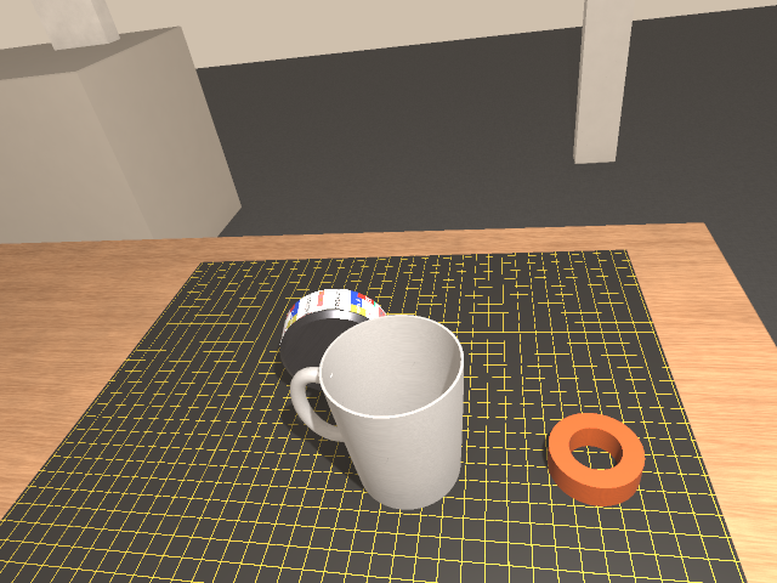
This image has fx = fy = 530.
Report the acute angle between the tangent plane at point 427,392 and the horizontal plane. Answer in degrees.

85°

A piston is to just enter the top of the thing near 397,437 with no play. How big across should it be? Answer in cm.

8.2 cm

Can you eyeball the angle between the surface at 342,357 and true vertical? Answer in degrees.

4°

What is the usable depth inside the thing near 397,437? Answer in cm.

9.0 cm

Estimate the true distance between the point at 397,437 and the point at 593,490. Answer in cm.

12.7 cm

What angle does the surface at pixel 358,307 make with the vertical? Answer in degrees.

57°

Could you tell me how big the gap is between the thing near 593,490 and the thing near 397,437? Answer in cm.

5.6 cm

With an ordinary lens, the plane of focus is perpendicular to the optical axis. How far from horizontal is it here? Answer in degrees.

54°

